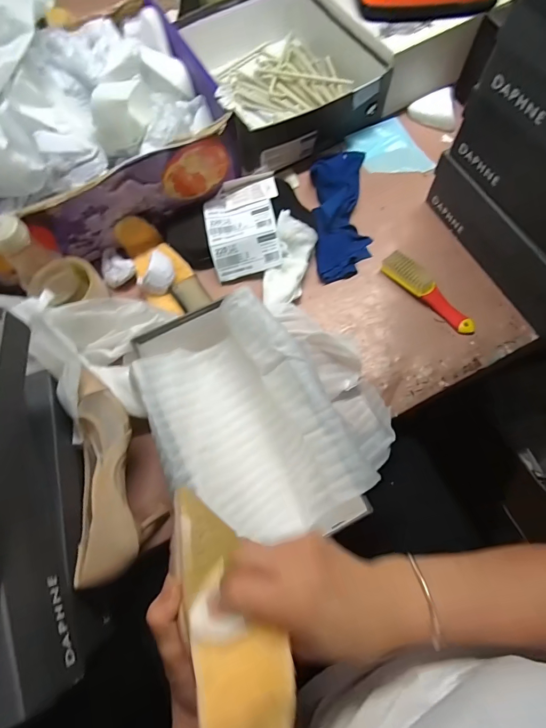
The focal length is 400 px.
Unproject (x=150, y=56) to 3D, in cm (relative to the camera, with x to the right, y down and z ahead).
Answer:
(-17.6, -44.2, 57.2)

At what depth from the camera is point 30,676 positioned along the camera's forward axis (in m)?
0.29

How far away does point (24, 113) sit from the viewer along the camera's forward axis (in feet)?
1.79

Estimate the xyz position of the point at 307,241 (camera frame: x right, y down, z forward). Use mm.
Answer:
(50, -178, 581)

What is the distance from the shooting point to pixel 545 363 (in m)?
0.81

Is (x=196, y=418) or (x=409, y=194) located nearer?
(x=196, y=418)

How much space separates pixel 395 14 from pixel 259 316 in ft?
1.80

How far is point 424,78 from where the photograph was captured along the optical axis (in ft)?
2.17

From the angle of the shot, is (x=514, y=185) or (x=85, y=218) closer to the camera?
(x=514, y=185)

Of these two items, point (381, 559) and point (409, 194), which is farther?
point (409, 194)

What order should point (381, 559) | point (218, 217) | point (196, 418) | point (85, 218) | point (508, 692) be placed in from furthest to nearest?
point (218, 217) → point (85, 218) → point (196, 418) → point (381, 559) → point (508, 692)

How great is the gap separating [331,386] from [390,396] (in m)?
0.08

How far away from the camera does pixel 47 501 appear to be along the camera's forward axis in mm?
394

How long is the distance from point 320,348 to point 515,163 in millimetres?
317

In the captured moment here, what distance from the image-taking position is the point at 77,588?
38.4cm

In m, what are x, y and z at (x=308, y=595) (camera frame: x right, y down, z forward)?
(0.022, 0.142, 0.245)

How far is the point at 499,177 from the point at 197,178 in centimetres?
40.2

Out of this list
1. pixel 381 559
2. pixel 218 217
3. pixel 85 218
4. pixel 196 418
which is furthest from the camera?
pixel 218 217

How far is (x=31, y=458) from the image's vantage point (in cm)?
38.7

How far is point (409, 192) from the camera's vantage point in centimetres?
64.4

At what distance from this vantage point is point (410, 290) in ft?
1.90

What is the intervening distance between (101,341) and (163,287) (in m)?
0.12

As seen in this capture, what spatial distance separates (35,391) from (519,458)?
80.9 cm
